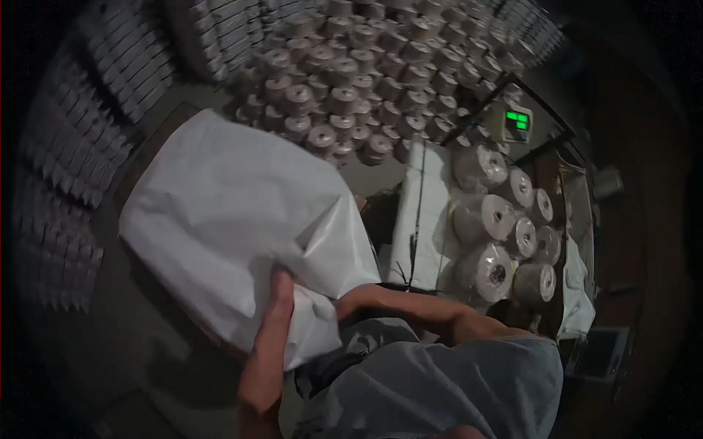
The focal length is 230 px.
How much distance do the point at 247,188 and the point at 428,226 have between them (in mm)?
624

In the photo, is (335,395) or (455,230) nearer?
(335,395)

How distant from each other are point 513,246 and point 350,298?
646mm

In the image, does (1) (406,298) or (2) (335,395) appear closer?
(2) (335,395)

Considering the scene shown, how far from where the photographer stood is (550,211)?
0.808m

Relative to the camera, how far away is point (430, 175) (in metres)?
0.860

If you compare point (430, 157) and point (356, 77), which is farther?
point (356, 77)

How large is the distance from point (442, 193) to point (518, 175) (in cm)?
36.5

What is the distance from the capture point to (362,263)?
0.576m

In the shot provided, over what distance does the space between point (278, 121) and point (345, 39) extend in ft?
2.783

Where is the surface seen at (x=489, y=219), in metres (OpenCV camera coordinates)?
(0.454, -0.006, 0.683)

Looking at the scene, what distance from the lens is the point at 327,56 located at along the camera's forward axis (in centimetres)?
131.2

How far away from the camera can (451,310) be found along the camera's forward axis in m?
0.412

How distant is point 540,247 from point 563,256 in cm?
70.8

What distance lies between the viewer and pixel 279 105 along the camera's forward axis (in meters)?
1.450

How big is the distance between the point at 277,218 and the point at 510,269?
2.591 ft

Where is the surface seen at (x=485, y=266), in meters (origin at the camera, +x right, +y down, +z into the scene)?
(0.417, 0.147, 0.644)

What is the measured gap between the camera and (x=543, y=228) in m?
0.785

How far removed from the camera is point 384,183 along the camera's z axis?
1.784m

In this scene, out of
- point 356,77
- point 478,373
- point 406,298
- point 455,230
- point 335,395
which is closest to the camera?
point 478,373

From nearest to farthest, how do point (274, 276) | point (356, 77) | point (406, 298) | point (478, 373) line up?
1. point (478, 373)
2. point (274, 276)
3. point (406, 298)
4. point (356, 77)

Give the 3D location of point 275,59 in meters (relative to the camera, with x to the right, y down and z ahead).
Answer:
(-0.600, -1.179, 1.248)

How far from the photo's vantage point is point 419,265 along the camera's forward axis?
76.3cm
